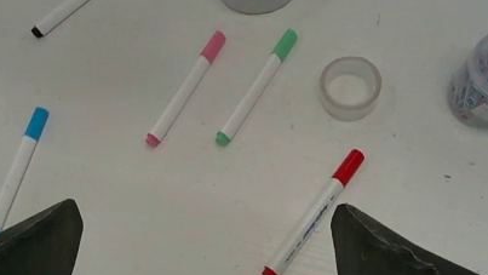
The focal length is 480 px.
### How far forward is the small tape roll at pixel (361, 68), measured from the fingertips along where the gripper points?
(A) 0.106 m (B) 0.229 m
B

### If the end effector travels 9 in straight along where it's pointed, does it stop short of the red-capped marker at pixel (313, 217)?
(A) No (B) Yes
A

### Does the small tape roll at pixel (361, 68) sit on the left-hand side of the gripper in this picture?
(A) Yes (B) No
B

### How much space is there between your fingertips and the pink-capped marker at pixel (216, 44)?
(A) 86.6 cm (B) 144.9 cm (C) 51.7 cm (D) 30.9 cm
D

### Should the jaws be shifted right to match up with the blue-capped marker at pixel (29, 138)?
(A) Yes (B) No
B

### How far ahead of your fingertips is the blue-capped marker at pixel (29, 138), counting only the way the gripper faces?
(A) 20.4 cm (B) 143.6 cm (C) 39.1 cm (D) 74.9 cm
A

